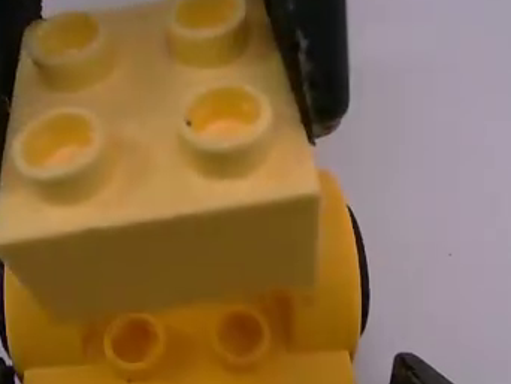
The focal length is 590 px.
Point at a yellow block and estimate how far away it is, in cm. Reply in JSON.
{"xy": [159, 187], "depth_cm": 5.7}
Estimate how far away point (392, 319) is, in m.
0.117
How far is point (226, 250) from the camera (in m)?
0.061
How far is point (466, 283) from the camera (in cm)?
12.2
